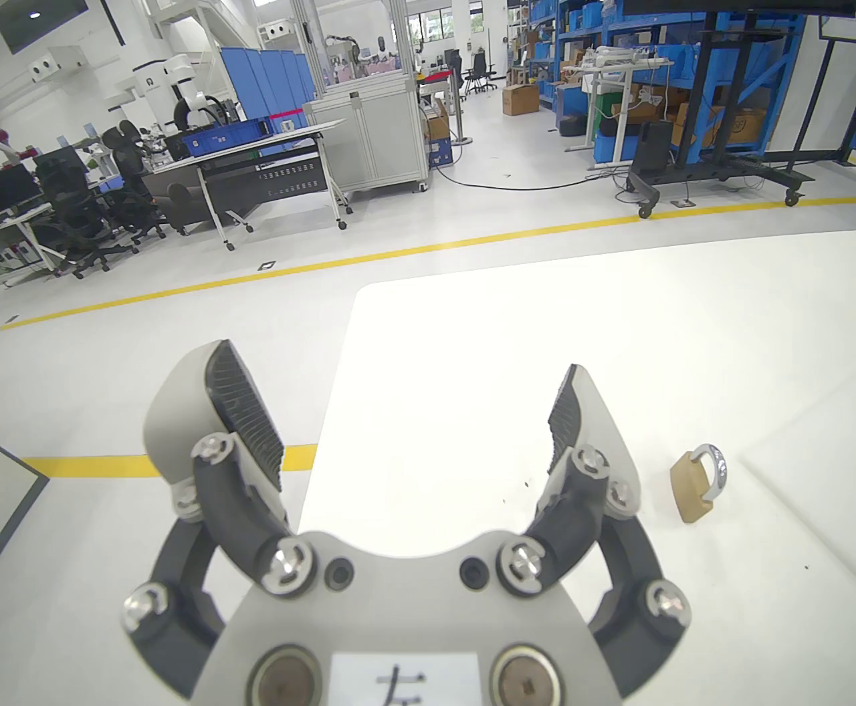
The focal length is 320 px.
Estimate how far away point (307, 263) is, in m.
2.317
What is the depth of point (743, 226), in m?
1.716
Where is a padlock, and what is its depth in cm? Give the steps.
Location: (696, 484)
Edges: (690, 451), (710, 510)
Size in the image = √((710 − 690)² + (510 − 451)²) = 62 px
True size ≈ 4.3 cm
Distance from the camera = focal length × true size / size in the image = 320 × 4.3 / 62 = 22.2 cm
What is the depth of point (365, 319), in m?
0.473
